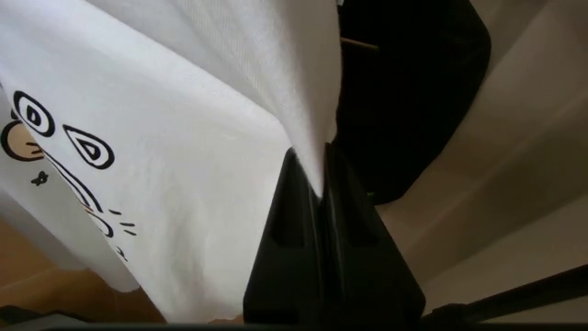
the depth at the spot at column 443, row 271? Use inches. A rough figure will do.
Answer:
27 in
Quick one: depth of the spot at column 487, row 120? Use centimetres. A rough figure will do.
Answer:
49 cm
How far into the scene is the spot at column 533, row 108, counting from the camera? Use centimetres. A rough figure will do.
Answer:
42 cm
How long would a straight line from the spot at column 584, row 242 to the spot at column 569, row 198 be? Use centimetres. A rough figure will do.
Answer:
6 cm
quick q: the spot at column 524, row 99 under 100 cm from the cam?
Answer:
Yes
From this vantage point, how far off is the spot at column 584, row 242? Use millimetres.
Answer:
411 mm
